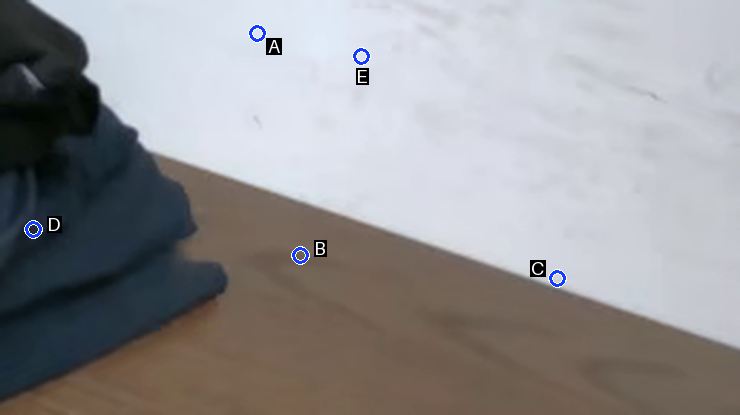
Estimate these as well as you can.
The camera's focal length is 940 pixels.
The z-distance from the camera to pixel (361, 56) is 0.59m.
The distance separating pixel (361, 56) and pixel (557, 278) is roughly 0.21m.
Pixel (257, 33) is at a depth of 0.58m.
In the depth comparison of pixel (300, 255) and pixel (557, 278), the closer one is pixel (300, 255).
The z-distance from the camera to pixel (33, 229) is 0.38m.
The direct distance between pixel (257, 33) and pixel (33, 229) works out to 0.23m.
